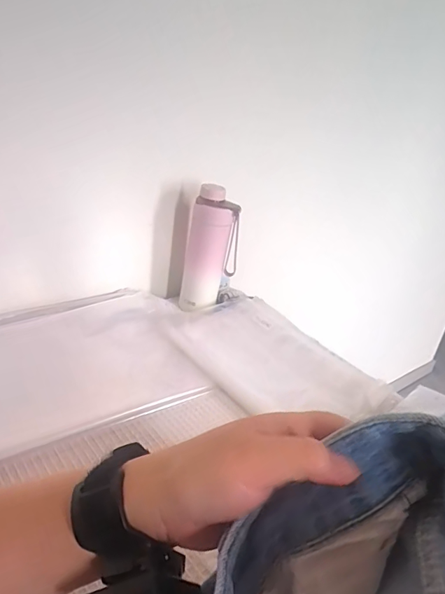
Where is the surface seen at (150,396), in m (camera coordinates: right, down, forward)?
(-0.097, 0.134, 0.573)

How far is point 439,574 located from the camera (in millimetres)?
185

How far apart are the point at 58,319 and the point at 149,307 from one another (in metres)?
0.15

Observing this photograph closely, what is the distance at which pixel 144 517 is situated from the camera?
8.64 inches

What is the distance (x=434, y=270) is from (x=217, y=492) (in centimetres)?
189.9

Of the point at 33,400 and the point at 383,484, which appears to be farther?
the point at 33,400

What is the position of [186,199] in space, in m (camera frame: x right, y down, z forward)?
(-0.067, -0.180, 0.784)

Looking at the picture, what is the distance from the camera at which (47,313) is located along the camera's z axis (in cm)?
70.7

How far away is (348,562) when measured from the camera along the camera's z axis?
20.6 cm

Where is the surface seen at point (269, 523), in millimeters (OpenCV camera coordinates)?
(24, 114, 213)

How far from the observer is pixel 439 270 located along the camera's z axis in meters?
1.86

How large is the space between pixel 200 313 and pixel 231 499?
1.873 ft

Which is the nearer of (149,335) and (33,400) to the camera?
(33,400)

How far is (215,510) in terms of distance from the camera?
0.21m

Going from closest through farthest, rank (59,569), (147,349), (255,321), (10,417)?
(59,569)
(10,417)
(147,349)
(255,321)

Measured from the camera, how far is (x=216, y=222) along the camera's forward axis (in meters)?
0.74

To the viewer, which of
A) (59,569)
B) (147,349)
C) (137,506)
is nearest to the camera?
(137,506)

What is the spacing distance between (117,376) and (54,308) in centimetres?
20.8

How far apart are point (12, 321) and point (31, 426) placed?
242mm

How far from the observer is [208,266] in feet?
2.64

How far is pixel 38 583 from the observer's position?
250mm

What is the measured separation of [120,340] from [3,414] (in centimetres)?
20.4

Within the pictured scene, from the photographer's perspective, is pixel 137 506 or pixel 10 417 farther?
pixel 10 417
